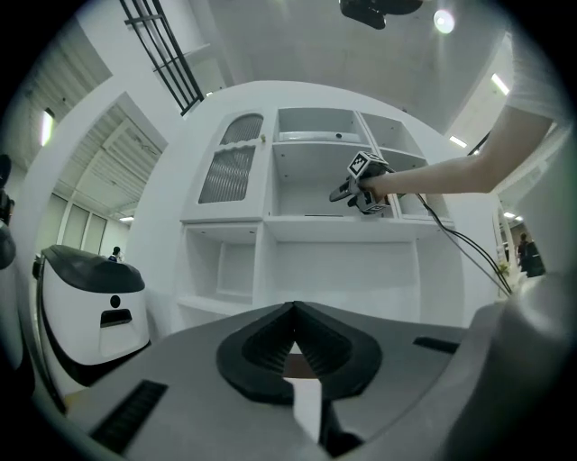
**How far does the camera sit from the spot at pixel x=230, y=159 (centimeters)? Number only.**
44.4

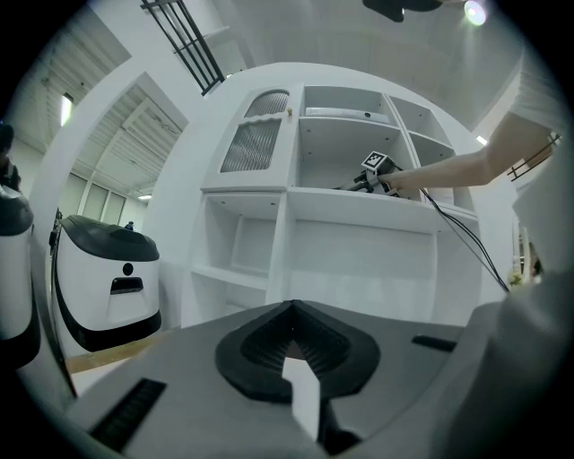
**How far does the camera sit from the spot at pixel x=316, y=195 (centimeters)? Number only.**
35.1

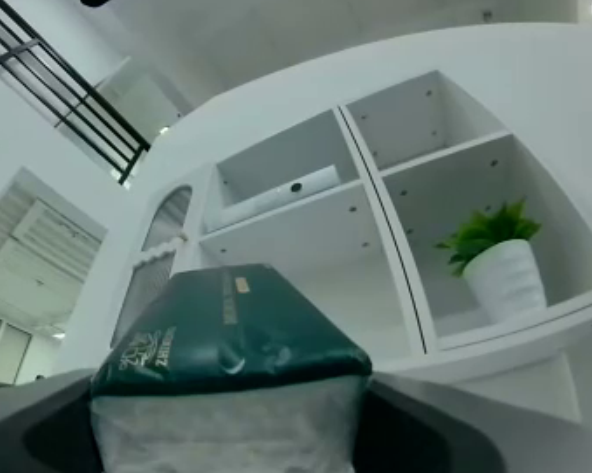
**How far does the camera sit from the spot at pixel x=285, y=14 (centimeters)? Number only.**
288.5

